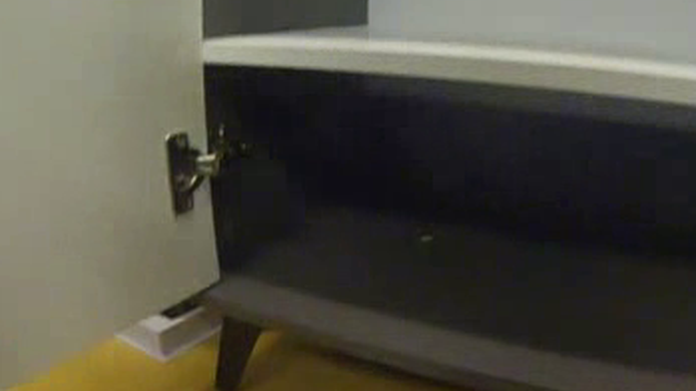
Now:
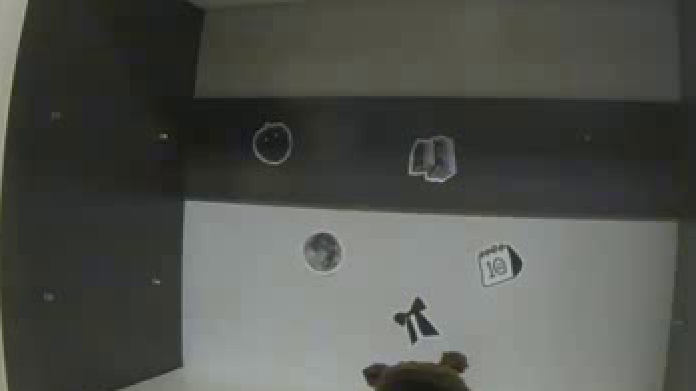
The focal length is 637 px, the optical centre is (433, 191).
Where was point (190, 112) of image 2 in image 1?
out of view
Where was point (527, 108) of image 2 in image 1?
out of view
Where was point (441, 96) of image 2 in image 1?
out of view
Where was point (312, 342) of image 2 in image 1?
out of view
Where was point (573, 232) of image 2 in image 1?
out of view
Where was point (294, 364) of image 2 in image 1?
out of view
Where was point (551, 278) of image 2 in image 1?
out of view
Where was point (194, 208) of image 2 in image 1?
out of view
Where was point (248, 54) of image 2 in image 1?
out of view
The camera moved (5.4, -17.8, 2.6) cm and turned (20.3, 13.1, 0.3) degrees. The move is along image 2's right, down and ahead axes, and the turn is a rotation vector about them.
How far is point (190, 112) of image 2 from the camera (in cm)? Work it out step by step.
Same point in image 1: out of view, so can't triangulate
Depth by eye ≈ 67.4 cm
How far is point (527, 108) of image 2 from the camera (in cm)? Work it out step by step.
Same point in image 1: out of view, so can't triangulate
Depth by eye ≈ 60.5 cm
